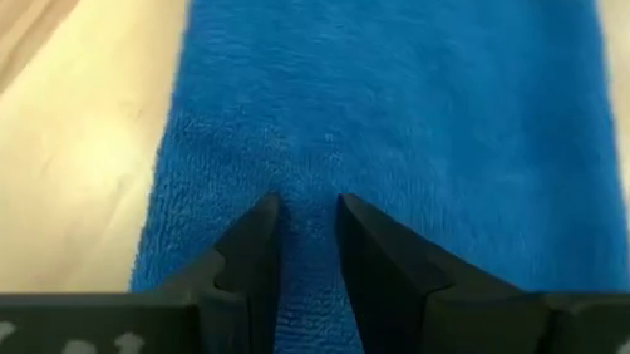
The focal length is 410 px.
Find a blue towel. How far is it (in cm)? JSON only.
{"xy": [403, 101], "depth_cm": 11.7}
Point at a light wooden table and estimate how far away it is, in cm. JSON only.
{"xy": [15, 138], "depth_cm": 10.4}
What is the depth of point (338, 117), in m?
0.113
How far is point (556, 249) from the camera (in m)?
0.112
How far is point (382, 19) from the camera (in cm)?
12.2
